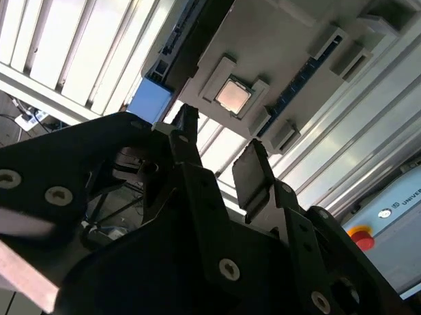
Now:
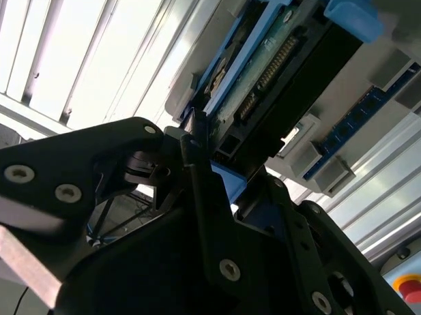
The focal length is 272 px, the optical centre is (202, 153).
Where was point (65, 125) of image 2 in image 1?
[59, 93]
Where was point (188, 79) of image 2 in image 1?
[159, 51]
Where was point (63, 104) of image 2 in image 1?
[57, 76]
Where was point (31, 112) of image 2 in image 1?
[30, 82]
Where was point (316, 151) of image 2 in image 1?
[267, 112]
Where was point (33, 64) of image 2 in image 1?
[33, 39]
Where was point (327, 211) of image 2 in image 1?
[287, 172]
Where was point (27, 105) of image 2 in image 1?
[28, 75]
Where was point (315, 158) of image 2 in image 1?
[265, 118]
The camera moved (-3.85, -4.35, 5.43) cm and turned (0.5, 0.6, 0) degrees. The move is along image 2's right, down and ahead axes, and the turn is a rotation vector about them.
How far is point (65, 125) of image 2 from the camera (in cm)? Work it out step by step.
Match in image 1: (59, 93)
Lens distortion: small
Corrected for the turn = (59, 93) rotated by (-0.5, -0.6, 0) degrees = (56, 95)
Shift in y = 95 − 125 = -30 px
Pixels from centre = 95 − 153 = -58 px
Depth = (focal length × move down − pixels from centre × move ahead) ÷ shift = (272 × (-4.35) − (-58) × 5.43) ÷ (-30) = (-1183.2 − (-314.94)) ÷ (-30) = -868.26 ÷ (-30) = 28.9 cm
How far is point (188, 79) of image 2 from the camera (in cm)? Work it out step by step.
Match in image 1: (159, 51)
Lens distortion: small
Corrected for the turn = (159, 51) rotated by (-0.5, -0.6, 0) degrees = (156, 54)
Shift in x = 156 − 188 = -32 px
Pixels from centre = 156 − 202 = -46 px
Depth = (focal length × move right − pixels from centre × move ahead) ÷ shift = (272 × (-3.85) − (-46) × 5.43) ÷ (-32) = (-1047.2 − (-249.78)) ÷ (-32) = -797.42 ÷ (-32) = 24.9 cm
